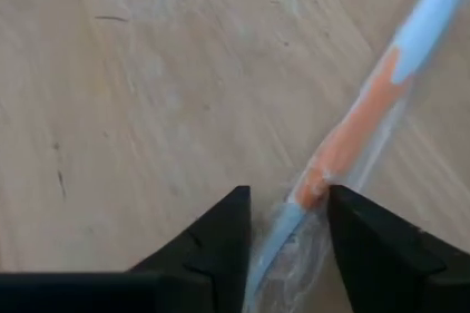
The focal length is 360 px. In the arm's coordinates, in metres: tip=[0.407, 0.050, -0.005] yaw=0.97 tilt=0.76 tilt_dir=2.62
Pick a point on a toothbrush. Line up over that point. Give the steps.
Toothbrush: pixel (333, 163)
Where the gripper would land: (289, 199)
Gap right in the image ≈ 0.014 m
Gap up in the image ≈ 0.010 m
Image right, in the arm's axes = (cos(yaw), sin(yaw)) = (cos(0.97), sin(0.97)) = (0.565, 0.825)
Image up, in the arm's axes = (-sin(yaw), cos(yaw)) = (-0.825, 0.565)
Move = gap right * image right + gap up * image up = 0.014 * (0.565, 0.825) + 0.010 * (-0.825, 0.565) = (0.000, 0.017) m
Goal = tip + move = (0.407, 0.050) + (0.000, 0.017) = (0.407, 0.067) m
Length of the move = sqrt(0.000^2 + 0.017^2) = 0.017 m
Lined up before moving (within 0.02 m)? 0.017 < 0.02, so yes
